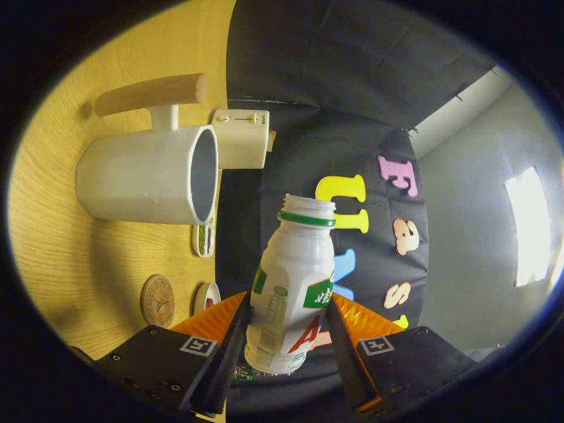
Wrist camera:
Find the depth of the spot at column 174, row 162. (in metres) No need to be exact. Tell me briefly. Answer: It's roughly 0.09 m from the lens.
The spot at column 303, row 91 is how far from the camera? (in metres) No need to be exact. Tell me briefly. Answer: Its depth is about 0.89 m.
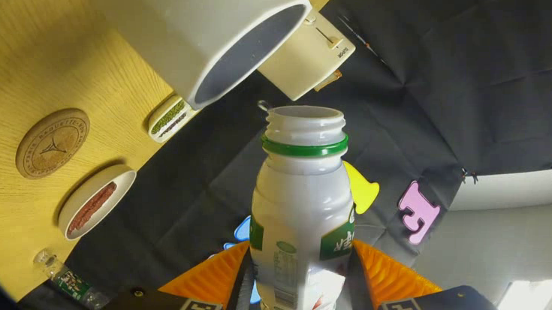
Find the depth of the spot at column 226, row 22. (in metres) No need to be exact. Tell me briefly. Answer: It's roughly 0.07 m from the lens.
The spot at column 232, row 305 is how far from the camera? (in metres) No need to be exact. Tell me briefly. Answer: Its depth is about 0.08 m.
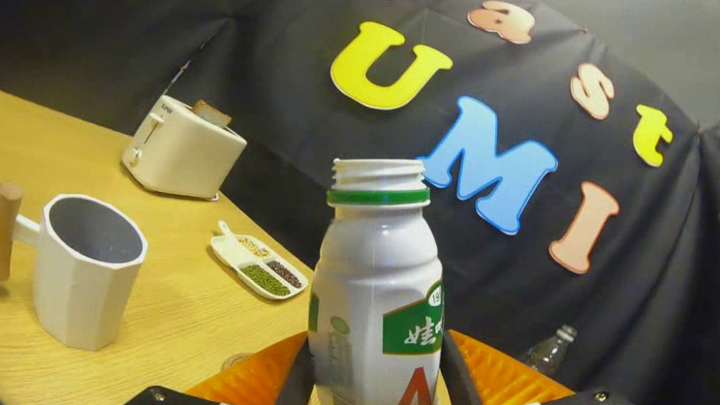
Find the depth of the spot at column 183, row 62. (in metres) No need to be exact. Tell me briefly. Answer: It's roughly 0.95 m from the lens.
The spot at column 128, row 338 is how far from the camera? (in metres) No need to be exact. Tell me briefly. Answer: Its depth is about 0.19 m.
